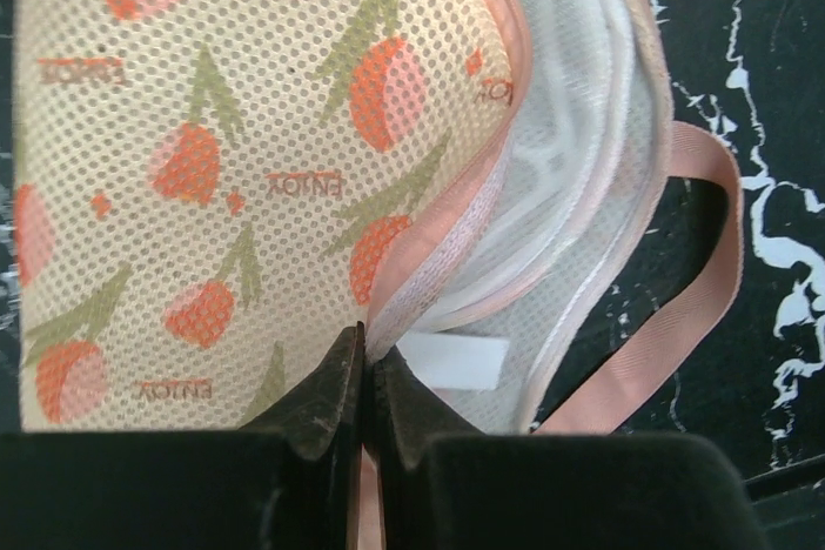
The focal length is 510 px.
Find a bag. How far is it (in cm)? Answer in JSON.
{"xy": [282, 145], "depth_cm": 15.4}
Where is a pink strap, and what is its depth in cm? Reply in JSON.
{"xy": [624, 382], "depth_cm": 20.7}
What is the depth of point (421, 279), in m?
0.126
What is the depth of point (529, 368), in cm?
18.8
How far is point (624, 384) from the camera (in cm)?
20.8
